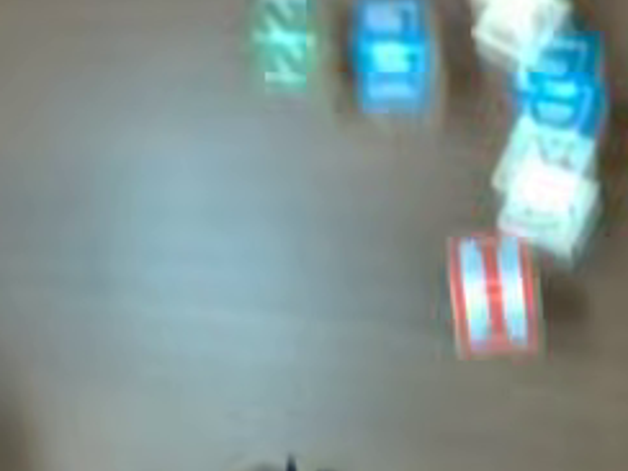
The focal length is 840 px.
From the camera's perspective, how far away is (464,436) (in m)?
0.339

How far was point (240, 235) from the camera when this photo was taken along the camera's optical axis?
1.276 feet

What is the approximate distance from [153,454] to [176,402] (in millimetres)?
26

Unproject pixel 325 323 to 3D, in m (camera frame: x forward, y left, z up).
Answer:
(0.367, -0.005, -0.038)

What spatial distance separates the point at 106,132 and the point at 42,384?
0.430 feet

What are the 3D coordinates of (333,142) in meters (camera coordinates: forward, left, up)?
(0.378, -0.009, 0.042)

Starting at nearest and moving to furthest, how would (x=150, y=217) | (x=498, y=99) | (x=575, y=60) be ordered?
(x=575, y=60)
(x=498, y=99)
(x=150, y=217)

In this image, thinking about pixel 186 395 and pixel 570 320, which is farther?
pixel 186 395

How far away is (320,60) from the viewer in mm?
376

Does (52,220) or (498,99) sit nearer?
(498,99)

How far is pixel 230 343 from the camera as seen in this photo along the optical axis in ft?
1.256

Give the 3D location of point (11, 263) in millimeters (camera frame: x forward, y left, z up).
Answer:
(436, 159, -15)

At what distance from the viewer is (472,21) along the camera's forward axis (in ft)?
1.183

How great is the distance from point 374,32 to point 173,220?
13.4cm

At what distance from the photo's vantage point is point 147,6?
1.400 ft

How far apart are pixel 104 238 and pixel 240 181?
0.079 meters

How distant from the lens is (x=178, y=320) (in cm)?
39.4

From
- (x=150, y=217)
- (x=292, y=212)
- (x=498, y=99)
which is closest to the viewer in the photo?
(x=498, y=99)

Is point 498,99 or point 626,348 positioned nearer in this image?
point 626,348

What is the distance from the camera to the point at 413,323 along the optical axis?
0.353m

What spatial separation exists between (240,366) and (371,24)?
16.1cm

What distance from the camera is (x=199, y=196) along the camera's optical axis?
0.400 metres

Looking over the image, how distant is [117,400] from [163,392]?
0.026m
